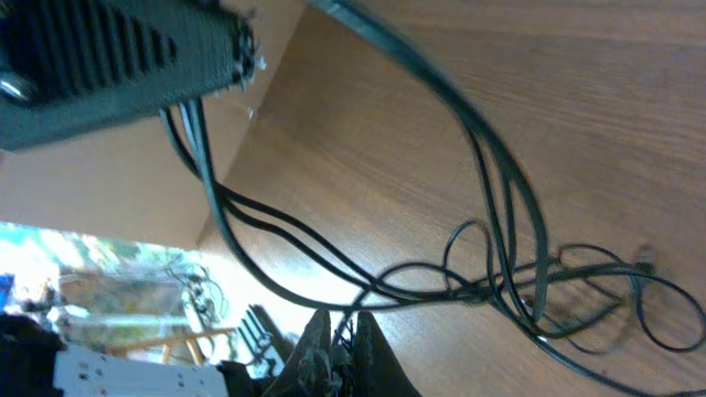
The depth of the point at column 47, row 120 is 100 mm.
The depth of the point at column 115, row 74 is 98 mm.
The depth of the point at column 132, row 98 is 97 mm.
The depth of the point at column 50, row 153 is 704 mm.
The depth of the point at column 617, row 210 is 351 mm.
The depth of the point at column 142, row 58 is 94 mm.
